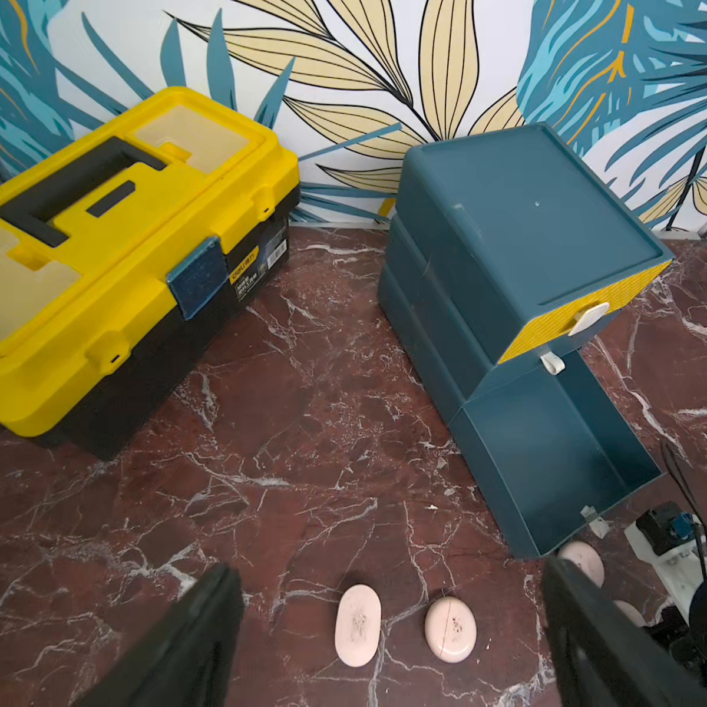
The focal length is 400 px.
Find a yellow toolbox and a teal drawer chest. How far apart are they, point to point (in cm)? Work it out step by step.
Yellow toolbox: at (70, 268), depth ≈ 31.1 cm
Teal drawer chest: at (516, 244), depth ≈ 34.4 cm
Offset across the image ≈ 36.3 cm
Depth offset = 34.4 - 31.1 = 3.3 cm
Total distance = √(offset across the image² + depth offset²) = √(36.3² + 3.3²) = 36.4 cm
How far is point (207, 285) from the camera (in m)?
0.392
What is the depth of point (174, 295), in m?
0.356
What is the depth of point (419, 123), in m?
0.546
